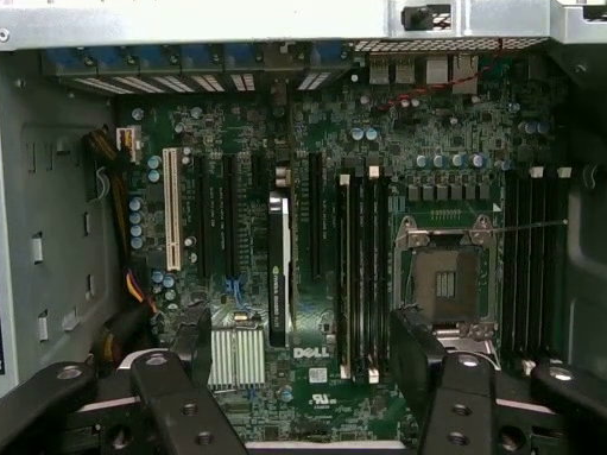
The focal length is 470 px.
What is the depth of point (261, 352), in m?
0.343
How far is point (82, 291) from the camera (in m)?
0.271
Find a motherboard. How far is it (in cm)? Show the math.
Position in the image: (304, 210)
Edges: (132, 247), (504, 247)
Apparent size = 504 - 132 = 372 px
Actual size ~ 27.1 cm
Distance = focal length * actual size / apparent size = 470 * 27.1 / 372 = 34.2 cm
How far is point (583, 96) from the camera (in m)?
0.322
